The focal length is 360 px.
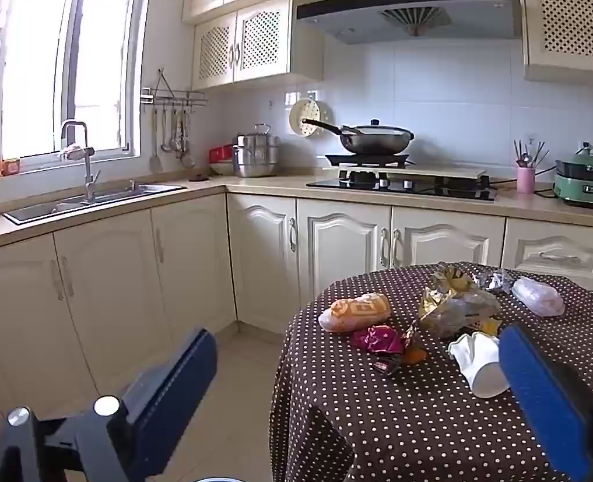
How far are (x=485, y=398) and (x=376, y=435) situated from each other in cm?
13.4

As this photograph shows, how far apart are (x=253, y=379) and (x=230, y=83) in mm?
1557

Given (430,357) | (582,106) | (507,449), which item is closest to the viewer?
(507,449)

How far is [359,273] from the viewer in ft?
4.575

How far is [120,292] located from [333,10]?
4.586 ft

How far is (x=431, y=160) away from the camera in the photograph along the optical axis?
1.654 m

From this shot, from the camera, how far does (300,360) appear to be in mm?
456

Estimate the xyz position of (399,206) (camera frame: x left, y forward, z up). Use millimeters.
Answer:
(-363, 1233, 122)

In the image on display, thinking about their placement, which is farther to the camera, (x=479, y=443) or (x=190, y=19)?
(x=190, y=19)

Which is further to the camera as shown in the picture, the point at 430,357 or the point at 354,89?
the point at 354,89

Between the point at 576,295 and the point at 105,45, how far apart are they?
91.70 inches

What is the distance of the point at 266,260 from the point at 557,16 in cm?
165.3

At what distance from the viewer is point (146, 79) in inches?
69.89

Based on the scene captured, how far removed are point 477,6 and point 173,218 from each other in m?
1.474

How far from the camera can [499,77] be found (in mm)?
1371

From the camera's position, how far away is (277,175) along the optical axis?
204.9 centimetres

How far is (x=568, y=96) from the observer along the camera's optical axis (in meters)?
1.195

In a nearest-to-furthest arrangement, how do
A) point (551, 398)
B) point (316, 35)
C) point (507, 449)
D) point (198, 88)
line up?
point (551, 398) → point (507, 449) → point (316, 35) → point (198, 88)

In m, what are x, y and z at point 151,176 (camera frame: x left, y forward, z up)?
(0.846, 1.935, 0.360)

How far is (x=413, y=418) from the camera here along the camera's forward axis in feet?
1.074

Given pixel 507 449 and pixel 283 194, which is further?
pixel 283 194

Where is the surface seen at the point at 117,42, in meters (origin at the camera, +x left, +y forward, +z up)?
(1.102, 1.687, 1.122)

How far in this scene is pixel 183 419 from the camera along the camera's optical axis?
0.091 metres
